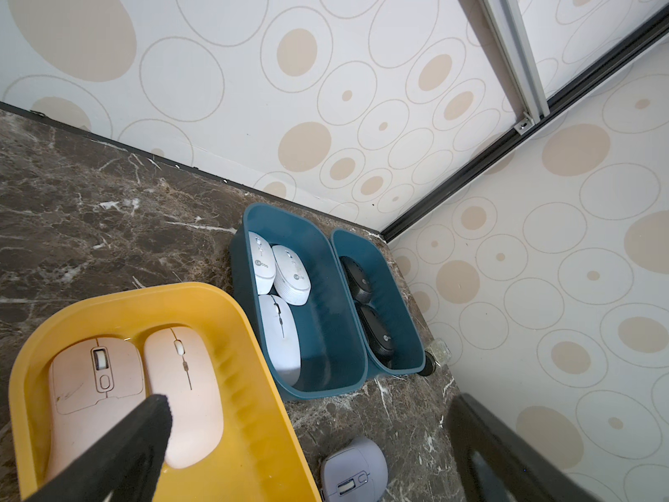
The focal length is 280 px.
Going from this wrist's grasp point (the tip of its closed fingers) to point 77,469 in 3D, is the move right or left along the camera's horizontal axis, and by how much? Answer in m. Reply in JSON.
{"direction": "left", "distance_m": 0.049}

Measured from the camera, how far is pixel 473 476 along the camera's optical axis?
0.087 meters

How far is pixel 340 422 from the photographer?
1.220ft

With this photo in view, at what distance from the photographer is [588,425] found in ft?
1.914

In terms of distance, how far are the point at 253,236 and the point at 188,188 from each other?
0.119 m

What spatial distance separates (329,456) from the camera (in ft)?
1.097

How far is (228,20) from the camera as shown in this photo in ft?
1.064

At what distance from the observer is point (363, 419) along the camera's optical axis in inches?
15.92

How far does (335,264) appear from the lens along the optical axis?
17.29 inches

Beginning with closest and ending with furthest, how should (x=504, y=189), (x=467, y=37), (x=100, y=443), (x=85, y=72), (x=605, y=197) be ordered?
(x=100, y=443)
(x=85, y=72)
(x=467, y=37)
(x=605, y=197)
(x=504, y=189)

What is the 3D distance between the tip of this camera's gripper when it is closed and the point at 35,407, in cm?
20.0

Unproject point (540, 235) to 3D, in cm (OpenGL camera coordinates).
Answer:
(44.7, 3.1, -66.3)

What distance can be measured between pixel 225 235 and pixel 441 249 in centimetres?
60.1

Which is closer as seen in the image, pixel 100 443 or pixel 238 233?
pixel 100 443

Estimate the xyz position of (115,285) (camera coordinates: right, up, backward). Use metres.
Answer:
(-0.219, -0.032, -0.258)

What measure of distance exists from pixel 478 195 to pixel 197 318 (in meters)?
0.723

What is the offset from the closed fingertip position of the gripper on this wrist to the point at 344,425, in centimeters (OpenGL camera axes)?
(2.1, -16.6, -27.9)

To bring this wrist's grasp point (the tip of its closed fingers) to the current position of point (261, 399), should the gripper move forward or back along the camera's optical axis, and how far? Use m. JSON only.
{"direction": "forward", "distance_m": 0.162}

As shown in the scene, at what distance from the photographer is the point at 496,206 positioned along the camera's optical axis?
28.53 inches

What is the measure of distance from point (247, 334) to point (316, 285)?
0.196 meters

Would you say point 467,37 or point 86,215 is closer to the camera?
point 86,215

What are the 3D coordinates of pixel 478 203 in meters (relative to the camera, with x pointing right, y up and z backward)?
(0.361, 0.114, -0.751)

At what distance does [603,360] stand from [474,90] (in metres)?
0.536

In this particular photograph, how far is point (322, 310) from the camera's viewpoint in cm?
43.2

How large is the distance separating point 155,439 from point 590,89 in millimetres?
876

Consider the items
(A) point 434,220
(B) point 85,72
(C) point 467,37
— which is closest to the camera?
(B) point 85,72

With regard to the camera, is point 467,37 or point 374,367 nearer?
point 374,367
